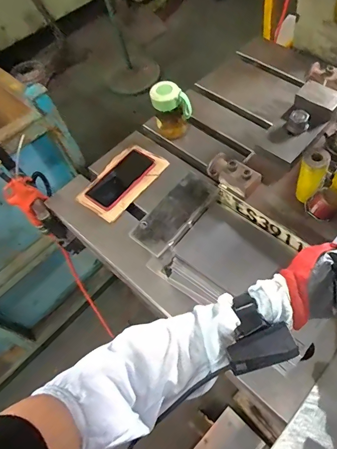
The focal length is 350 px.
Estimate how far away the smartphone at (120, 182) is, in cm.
79.1
